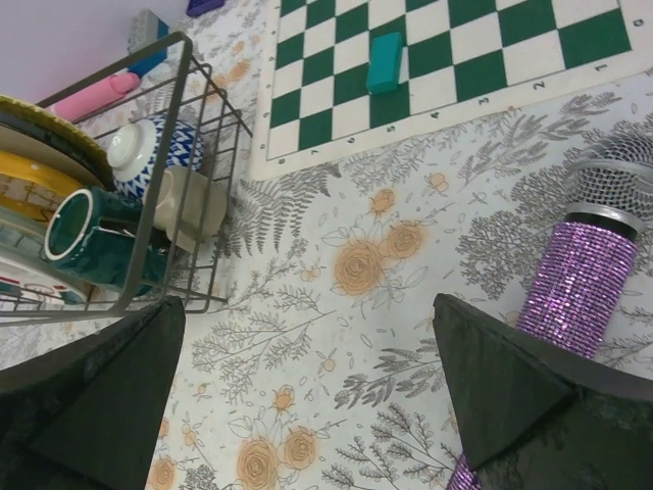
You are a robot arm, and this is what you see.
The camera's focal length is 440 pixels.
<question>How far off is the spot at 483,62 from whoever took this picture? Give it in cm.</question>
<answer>34.4 cm</answer>
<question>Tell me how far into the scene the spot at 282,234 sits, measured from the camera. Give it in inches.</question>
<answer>15.6 in</answer>
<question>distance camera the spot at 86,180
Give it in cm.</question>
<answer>46.1 cm</answer>
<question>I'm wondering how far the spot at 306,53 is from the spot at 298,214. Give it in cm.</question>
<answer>18.1 cm</answer>
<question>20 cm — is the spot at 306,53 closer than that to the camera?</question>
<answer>Nope</answer>
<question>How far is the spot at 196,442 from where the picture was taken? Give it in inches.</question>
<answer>14.7 in</answer>
